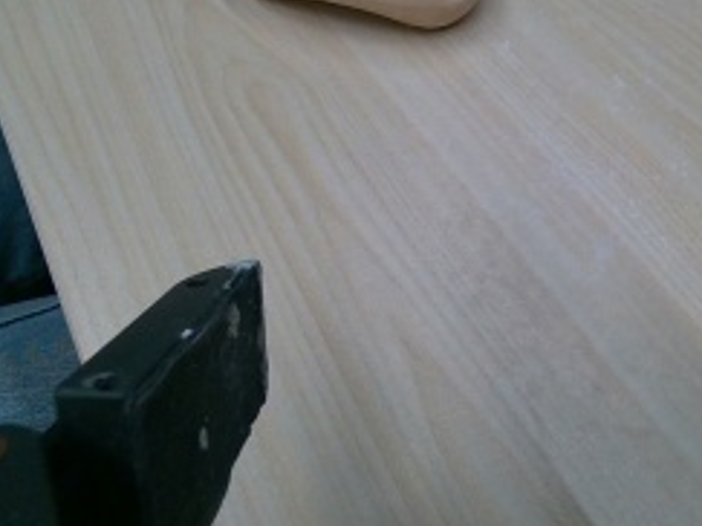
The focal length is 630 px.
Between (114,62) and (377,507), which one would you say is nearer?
(377,507)

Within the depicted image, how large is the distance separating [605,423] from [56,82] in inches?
7.34

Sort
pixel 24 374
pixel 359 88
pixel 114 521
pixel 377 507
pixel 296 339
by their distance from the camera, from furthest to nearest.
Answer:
1. pixel 24 374
2. pixel 359 88
3. pixel 296 339
4. pixel 377 507
5. pixel 114 521

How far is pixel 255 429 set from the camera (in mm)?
143

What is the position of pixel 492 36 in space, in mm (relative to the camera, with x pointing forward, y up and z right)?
(212, 79, 50)

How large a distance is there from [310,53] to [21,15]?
3.83 inches

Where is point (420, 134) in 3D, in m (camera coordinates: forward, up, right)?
(0.188, 0.039, 0.021)

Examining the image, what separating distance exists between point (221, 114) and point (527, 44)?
10.5 cm

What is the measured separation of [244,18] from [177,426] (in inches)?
7.12

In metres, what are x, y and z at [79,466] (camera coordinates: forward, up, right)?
(0.066, -0.020, -0.026)

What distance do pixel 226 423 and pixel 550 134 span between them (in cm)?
14.1

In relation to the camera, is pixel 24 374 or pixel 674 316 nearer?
pixel 674 316

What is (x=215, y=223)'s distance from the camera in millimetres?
173

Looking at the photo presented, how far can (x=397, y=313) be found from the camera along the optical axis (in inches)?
6.16

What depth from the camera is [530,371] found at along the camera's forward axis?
0.15m

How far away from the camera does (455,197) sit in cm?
17.5

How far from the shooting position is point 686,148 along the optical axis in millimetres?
181

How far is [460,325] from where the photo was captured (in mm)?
154

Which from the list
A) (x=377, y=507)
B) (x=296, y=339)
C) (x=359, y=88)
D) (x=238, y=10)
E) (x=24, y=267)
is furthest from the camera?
(x=24, y=267)

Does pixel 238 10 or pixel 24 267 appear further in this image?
pixel 24 267

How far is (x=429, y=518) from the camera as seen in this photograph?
13.0 centimetres

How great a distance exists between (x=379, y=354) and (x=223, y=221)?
0.06m

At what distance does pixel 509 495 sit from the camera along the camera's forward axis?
13.2 centimetres
